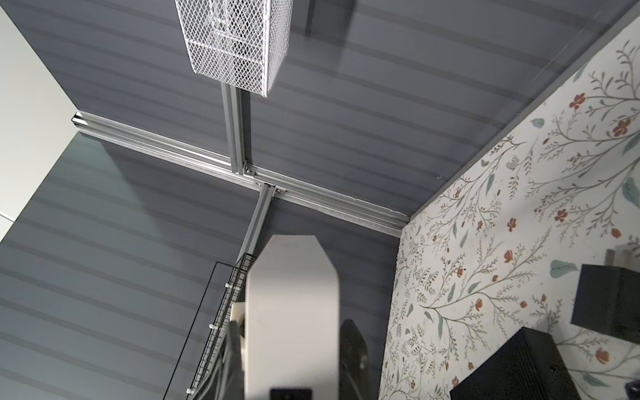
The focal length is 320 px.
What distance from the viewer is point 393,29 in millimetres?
457

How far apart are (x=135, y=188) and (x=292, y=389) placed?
876 millimetres

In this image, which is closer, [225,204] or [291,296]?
[291,296]

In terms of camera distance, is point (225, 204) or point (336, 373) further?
point (225, 204)

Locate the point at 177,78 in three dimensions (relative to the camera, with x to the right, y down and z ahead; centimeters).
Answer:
(-29.4, -23.2, 63.4)

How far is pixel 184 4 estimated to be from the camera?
36.9 cm

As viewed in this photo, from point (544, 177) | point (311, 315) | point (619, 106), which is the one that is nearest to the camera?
point (311, 315)

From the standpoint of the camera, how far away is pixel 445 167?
2.244ft

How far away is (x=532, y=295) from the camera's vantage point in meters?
0.364

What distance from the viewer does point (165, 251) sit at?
752mm

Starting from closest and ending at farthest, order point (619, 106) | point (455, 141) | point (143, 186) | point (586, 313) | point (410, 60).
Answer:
point (586, 313)
point (619, 106)
point (410, 60)
point (455, 141)
point (143, 186)

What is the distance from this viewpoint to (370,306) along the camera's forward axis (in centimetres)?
79.0

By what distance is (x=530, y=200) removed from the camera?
16.21 inches

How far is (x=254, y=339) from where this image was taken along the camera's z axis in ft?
0.234

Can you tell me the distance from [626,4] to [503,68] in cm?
12.3

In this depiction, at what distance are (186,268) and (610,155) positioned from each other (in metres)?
0.756

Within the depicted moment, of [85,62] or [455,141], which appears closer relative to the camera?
[455,141]

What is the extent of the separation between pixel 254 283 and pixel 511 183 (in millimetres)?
473

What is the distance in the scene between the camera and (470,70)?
1.598 ft

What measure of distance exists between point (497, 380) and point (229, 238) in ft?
2.041

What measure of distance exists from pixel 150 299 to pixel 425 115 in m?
0.686

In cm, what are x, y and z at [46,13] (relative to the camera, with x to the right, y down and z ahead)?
(-51.5, -32.8, 56.2)

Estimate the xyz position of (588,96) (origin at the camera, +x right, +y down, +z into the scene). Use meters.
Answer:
(0.286, -0.103, 0.372)
